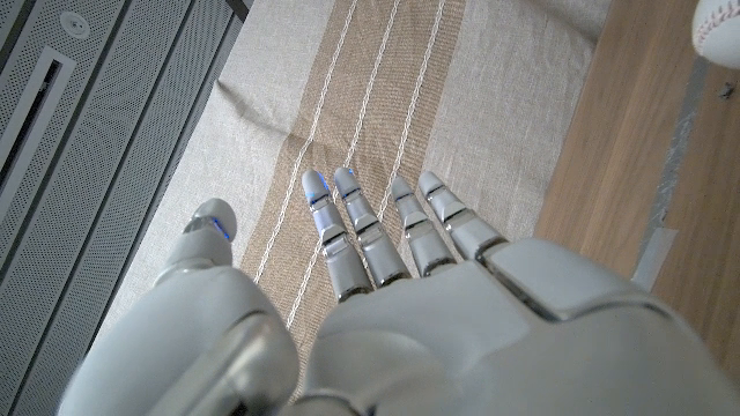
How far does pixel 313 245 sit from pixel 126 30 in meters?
1.19

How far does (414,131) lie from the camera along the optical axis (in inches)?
21.98

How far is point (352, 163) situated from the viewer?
0.57 meters

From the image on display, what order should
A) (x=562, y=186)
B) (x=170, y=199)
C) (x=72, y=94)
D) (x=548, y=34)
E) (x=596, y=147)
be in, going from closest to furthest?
(x=596, y=147) → (x=562, y=186) → (x=548, y=34) → (x=170, y=199) → (x=72, y=94)

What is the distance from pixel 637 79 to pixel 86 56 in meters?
1.54

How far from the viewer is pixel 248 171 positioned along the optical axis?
617 mm

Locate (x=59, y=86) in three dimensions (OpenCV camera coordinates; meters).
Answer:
(-1.071, -0.414, 0.906)

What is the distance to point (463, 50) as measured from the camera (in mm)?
559

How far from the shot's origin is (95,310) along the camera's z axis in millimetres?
1265

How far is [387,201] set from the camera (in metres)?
0.54

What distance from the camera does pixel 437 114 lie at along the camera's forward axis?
1.812ft

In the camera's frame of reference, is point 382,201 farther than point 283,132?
No

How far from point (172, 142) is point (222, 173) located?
916 mm

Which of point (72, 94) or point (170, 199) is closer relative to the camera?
point (170, 199)

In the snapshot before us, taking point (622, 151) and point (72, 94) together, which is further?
point (72, 94)

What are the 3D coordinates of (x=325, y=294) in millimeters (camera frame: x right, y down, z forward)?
(-81, 153, 537)

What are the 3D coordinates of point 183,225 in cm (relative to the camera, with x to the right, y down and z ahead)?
(-44.3, 2.6, 63.0)

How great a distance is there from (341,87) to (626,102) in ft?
1.65

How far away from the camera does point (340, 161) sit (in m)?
0.57

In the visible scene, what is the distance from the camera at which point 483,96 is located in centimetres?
53.6

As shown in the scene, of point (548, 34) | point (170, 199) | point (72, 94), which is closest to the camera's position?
point (548, 34)

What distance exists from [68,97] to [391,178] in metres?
1.23

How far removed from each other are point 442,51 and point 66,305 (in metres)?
1.77
